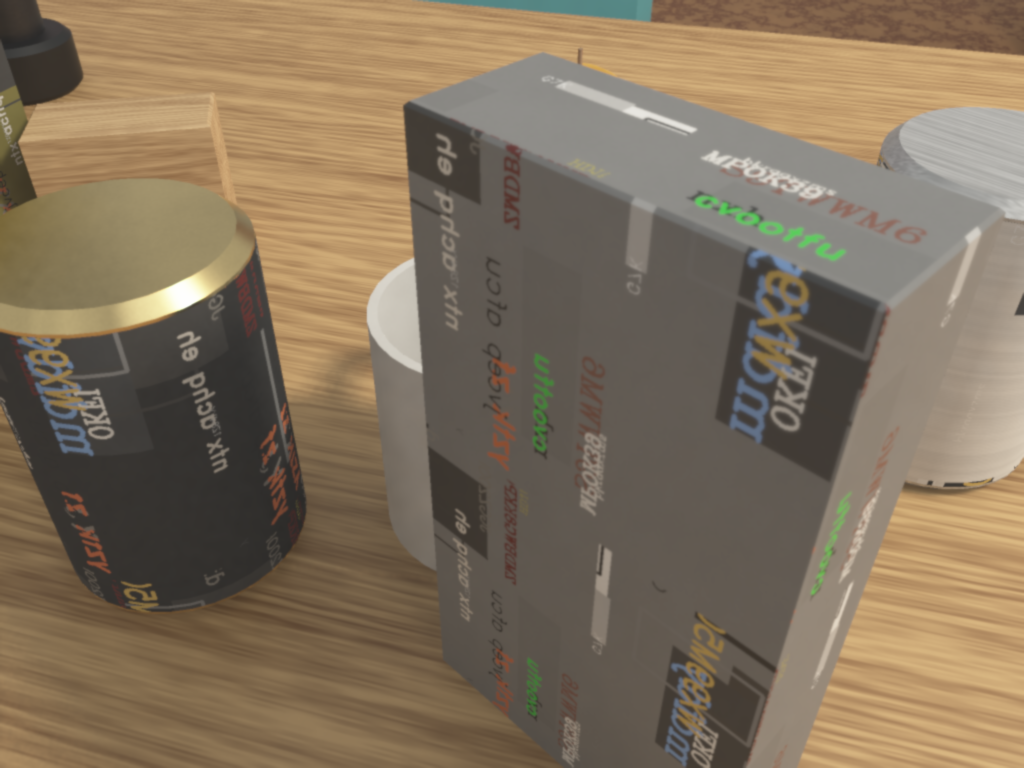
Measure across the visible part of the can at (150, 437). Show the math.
True size ≈ 12.5 cm
Endpoints: (101, 181), (184, 611)
Size in the image = √((184 - 101)² + (611 - 181)²) = 438 px
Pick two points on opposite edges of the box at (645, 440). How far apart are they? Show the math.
True size ≈ 9.7 cm
Endpoints: (422, 365), (888, 523)
Size in the image = √((888 - 422)² + (523 - 365)²) = 492 px
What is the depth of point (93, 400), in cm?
22.5
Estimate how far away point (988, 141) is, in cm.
28.5
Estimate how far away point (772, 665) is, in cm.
16.2
